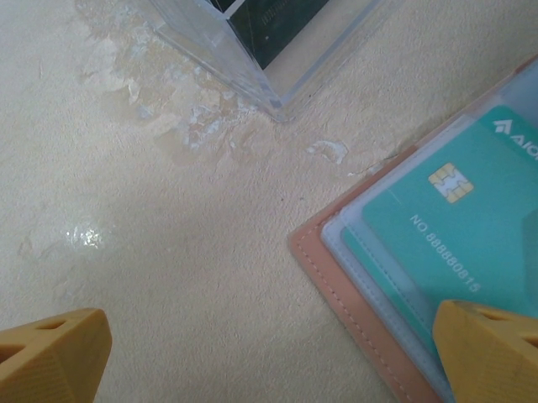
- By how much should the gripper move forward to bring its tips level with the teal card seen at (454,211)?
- 0.020m
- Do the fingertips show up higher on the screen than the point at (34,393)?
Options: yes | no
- yes
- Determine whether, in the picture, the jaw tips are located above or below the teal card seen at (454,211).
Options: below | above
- below
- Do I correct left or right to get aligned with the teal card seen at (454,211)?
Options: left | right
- right
